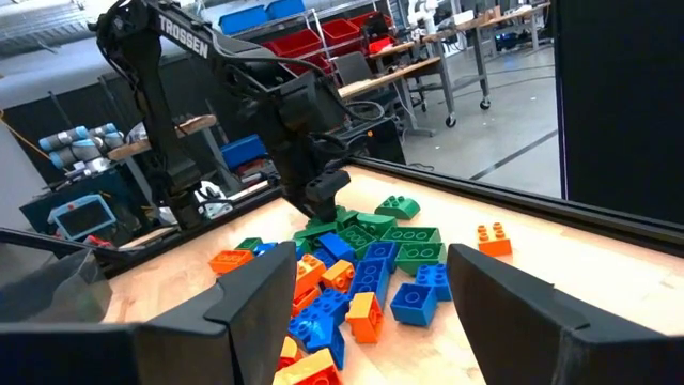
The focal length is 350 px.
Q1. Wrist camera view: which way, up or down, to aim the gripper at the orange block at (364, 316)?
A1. down

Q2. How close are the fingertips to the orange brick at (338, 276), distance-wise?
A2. approximately 0.27 metres

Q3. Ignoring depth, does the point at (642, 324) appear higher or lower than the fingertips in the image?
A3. lower

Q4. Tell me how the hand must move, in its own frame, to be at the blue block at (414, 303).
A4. 0.05 metres right, 0.14 metres down, 0.16 metres forward

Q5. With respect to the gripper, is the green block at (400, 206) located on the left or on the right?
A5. right

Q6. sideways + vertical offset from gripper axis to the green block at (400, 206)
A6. 0.07 metres right, 0.13 metres down

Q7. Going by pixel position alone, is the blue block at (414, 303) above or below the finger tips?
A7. below

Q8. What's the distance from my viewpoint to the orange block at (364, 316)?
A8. approximately 0.30 metres

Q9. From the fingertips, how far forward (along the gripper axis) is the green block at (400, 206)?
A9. approximately 0.36 metres

